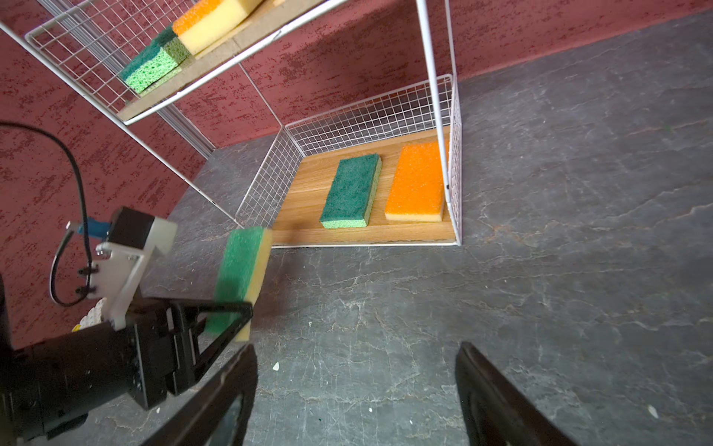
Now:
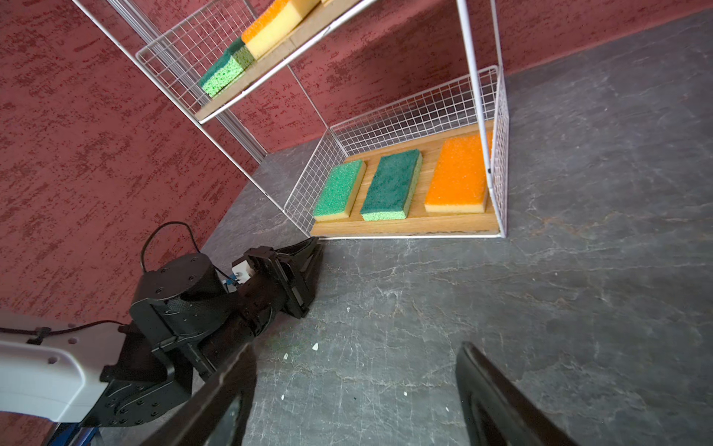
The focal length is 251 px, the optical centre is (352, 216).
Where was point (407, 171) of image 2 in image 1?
[367, 177]
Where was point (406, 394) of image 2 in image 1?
[371, 410]
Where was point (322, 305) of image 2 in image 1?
[282, 320]
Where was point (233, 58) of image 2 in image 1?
[164, 50]
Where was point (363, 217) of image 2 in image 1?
[323, 225]
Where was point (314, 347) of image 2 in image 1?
[275, 367]
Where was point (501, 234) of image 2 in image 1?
[457, 242]
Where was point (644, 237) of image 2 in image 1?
[576, 245]
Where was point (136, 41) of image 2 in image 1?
[33, 8]
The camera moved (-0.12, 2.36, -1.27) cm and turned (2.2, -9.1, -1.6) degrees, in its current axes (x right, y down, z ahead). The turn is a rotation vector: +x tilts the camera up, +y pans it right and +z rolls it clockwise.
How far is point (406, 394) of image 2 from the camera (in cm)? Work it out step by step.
Same point in image 1: (371, 410)
Lens distortion: small, but non-square pixels can throw off triangulation
Estimated depth ≈ 23.6 cm
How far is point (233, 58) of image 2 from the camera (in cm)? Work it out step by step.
Same point in image 1: (164, 50)
Lens distortion: small, but non-square pixels can throw off triangulation
Estimated depth ≈ 25.9 cm
